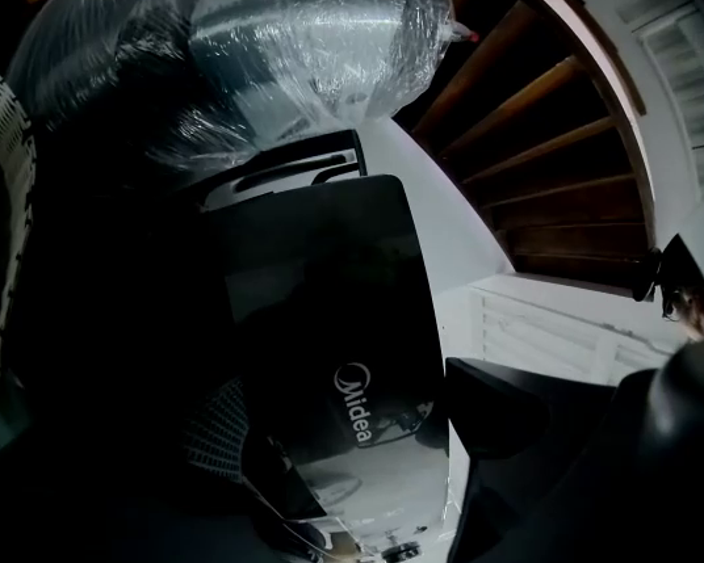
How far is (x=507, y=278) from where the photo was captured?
1583 mm

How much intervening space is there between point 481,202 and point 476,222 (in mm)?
176

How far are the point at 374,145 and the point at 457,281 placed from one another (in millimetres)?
1341

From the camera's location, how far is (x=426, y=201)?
1431 millimetres

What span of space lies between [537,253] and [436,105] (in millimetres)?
1345

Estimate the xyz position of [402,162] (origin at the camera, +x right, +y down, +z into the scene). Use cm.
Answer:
(39.4, -92.9, 135.7)

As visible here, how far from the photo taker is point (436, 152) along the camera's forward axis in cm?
132.7

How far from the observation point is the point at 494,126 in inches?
31.06

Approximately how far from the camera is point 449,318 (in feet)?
9.52

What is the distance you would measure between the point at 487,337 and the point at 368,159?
99.15 inches

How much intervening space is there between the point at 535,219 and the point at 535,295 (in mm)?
657

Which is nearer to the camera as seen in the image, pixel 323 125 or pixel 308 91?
pixel 308 91

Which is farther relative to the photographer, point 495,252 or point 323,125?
point 495,252

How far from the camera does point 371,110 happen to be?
36.8cm

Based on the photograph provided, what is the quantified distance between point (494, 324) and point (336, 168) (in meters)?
2.45

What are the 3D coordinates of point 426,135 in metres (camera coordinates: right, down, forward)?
(0.602, -1.173, 1.300)

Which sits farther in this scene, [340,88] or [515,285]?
[515,285]

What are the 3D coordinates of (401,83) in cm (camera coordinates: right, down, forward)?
(9.6, -38.9, 27.6)

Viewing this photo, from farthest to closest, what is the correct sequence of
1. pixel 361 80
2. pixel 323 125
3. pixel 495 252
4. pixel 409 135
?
pixel 495 252 → pixel 409 135 → pixel 323 125 → pixel 361 80

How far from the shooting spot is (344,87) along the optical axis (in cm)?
26.4

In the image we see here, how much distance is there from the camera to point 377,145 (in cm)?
132.2

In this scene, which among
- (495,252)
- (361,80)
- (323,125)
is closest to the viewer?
(361,80)

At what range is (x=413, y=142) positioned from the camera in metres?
1.32
